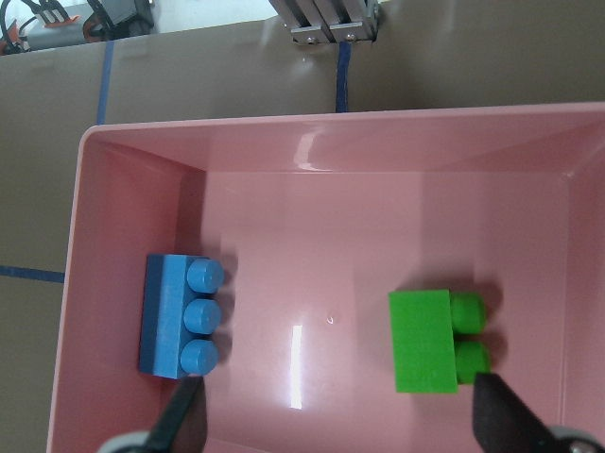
Prompt: Does the blue brick at (166, 335) surpass 110 millimeters in width?
Response: No.

Prompt: Work out how long the blue brick at (166, 335) is. Answer in millimeters.
Response: About 93 millimeters.

